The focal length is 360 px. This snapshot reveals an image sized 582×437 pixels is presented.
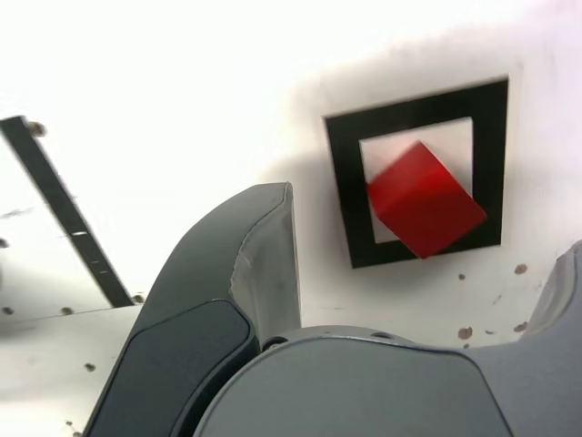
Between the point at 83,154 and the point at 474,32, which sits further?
the point at 83,154

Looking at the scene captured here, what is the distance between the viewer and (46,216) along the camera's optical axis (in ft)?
0.788

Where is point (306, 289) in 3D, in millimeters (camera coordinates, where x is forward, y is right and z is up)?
(258, 14, -51)

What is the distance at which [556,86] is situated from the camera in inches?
7.20

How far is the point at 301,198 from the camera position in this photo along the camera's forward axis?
22.3 cm

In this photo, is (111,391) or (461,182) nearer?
(111,391)

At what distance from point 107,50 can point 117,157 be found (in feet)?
0.199

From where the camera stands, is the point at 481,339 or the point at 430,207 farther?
the point at 481,339

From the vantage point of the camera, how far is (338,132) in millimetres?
201

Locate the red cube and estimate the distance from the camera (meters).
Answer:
[423,199], 0.175 meters

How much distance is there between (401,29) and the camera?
0.573 ft

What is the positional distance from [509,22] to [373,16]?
0.066 metres

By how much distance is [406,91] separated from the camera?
189 millimetres

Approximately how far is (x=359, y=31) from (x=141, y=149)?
140 millimetres

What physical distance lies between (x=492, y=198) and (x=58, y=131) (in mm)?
265

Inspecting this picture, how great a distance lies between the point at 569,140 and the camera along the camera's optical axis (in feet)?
0.642

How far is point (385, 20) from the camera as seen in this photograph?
173 millimetres

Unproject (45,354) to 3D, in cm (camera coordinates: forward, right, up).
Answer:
(31.1, -21.5, -12.0)
